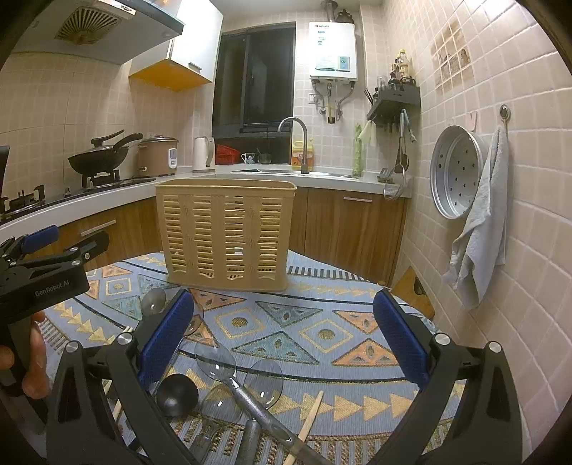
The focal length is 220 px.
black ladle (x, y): 177,393
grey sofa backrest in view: No
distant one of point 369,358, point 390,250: point 390,250
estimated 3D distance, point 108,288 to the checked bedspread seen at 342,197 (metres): Not in frame
